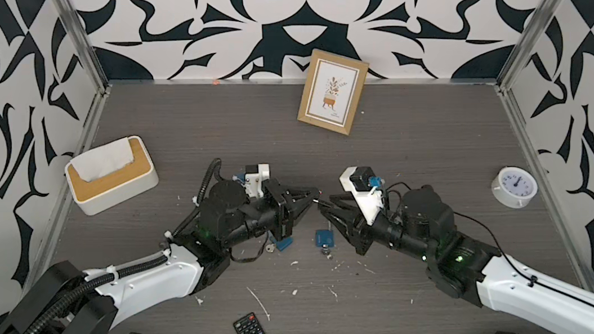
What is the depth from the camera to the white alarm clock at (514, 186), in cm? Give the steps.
Opposite edges: (490, 186), (539, 186)
Real size ≈ 11.1 cm
Size in pixels = 539 - 490 = 49 px
Focal length ≈ 430 px
Distance = focal length · real size / size in pixels = 430 · 11.1 / 49 = 97.4 cm
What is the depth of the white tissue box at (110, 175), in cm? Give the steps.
Opposite edges: (97, 148), (123, 202)
Real size ≈ 13.7 cm
Size in pixels = √((123 - 97)² + (202 - 148)²) = 60 px
Distance = focal length · real size / size in pixels = 430 · 13.7 / 60 = 98.2 cm
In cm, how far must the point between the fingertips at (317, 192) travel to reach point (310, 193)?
1.4
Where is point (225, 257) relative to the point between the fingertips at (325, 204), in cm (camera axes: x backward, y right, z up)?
11.4, -16.5, -6.2
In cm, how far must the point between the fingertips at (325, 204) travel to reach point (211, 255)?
23.0
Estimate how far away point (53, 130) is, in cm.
102.5
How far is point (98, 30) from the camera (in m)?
1.149
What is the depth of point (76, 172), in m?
0.945
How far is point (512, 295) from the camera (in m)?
0.542
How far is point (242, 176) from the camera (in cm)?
79.7
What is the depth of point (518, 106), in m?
1.255
